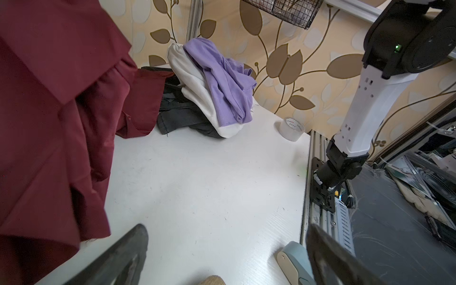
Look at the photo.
to point at the cloth at 195,90 how must the gripper move in left right and up down
Give it in m. A rough figure will do. Positive means right and down.
[-0.08, -0.01]
What's the fingertip-to-target distance if the target is the lavender garment at 231,83? Give it in m. A rough figure will do.
0.39
The cloth at 195,90: how far in front of the fingers, along the direction the hand points? Give it in m. A rough figure will do.
0.37
